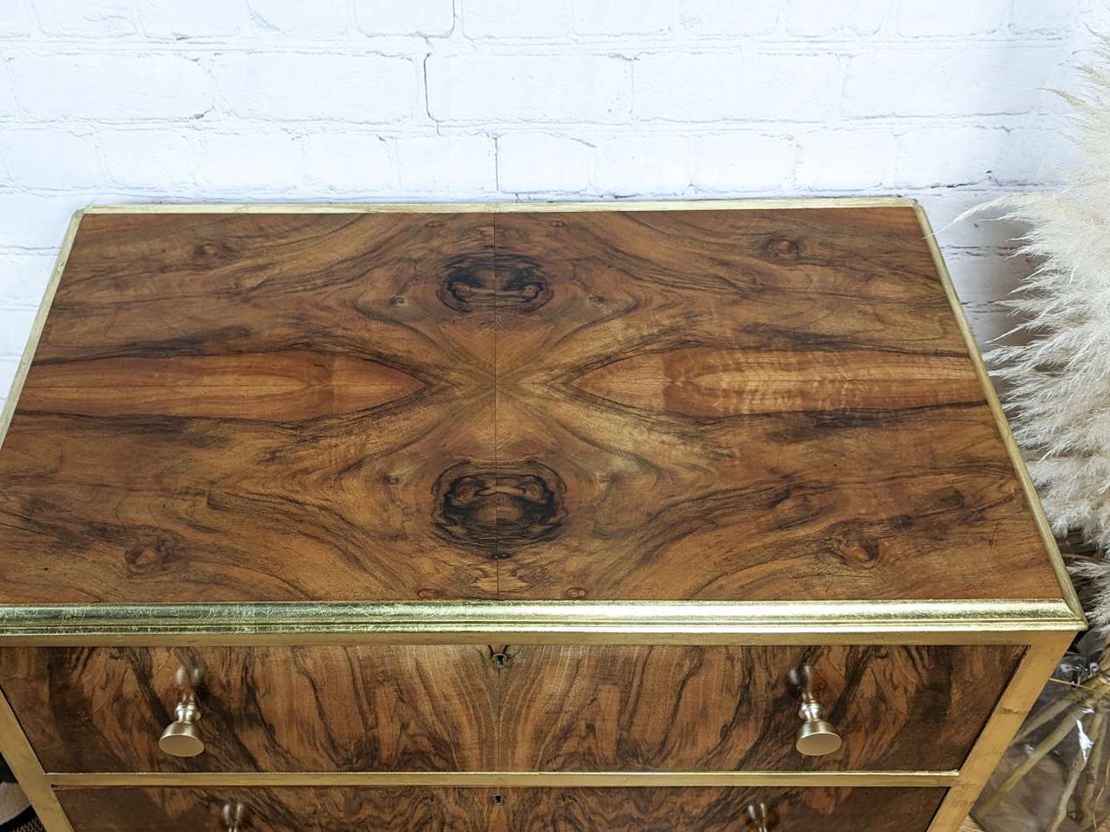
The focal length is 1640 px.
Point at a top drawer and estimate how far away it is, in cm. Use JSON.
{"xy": [500, 705], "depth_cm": 108.9}
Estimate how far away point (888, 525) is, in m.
1.069
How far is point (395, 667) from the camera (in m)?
1.060
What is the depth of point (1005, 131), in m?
1.292
